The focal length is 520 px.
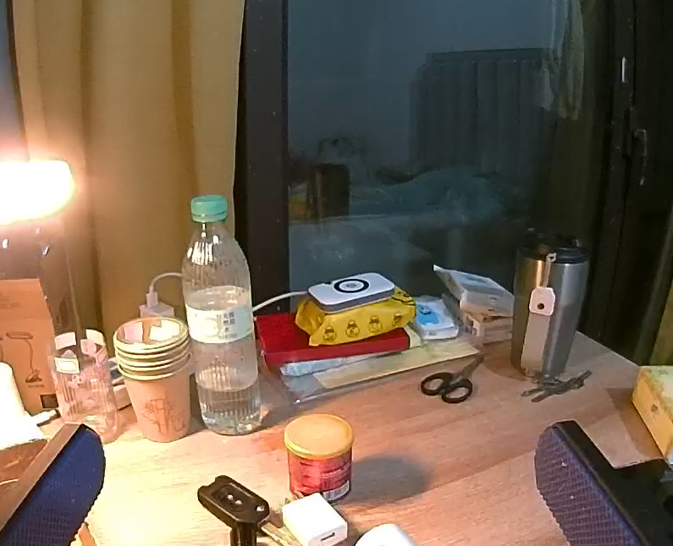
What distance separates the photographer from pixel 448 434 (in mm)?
496

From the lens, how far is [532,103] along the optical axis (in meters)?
1.03

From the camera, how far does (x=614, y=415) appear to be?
1.634ft

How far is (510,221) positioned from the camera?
3.568ft

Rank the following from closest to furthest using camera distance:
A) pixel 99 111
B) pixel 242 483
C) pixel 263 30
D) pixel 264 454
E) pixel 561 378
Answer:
pixel 242 483 → pixel 264 454 → pixel 99 111 → pixel 561 378 → pixel 263 30

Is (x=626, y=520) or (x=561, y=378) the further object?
(x=561, y=378)

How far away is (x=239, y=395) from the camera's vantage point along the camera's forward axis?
0.49m

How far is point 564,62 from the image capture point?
1.05 m

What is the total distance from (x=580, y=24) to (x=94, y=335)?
3.857 ft

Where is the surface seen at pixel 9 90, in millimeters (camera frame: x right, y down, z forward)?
(-346, -196, 452)

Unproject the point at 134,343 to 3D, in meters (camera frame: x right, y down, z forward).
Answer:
(-0.192, 0.067, 0.468)

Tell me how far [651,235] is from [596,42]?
45.9 centimetres

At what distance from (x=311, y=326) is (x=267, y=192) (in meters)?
0.23

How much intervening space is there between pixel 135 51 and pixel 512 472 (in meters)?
0.58

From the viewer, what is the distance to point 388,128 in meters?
0.83

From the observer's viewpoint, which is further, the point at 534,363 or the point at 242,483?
the point at 534,363

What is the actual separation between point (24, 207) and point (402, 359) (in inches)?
17.92

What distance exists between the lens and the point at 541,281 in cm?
53.8

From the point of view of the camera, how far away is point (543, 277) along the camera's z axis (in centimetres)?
53.6

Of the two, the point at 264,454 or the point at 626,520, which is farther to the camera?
the point at 264,454

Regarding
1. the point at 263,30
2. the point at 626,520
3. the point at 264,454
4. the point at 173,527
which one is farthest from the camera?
the point at 263,30

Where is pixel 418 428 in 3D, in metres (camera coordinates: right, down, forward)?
(0.084, 0.157, 0.509)

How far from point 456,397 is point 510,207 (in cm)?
64.0
